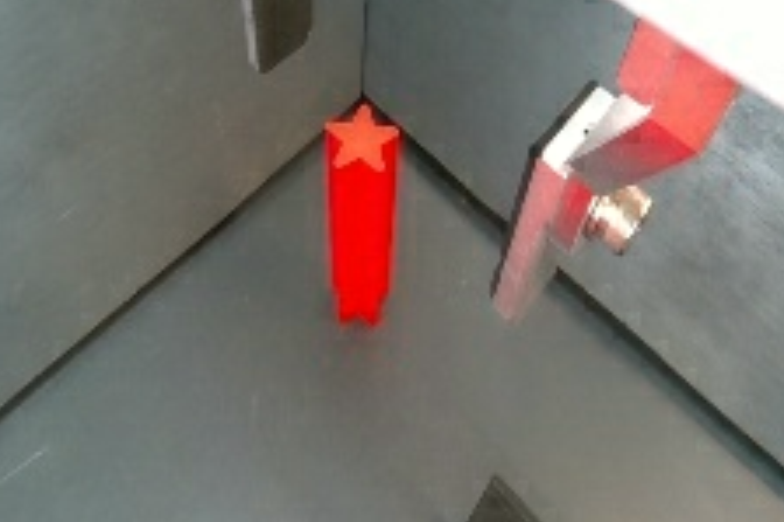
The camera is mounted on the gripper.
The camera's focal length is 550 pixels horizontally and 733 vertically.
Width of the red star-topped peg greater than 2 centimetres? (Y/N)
Y

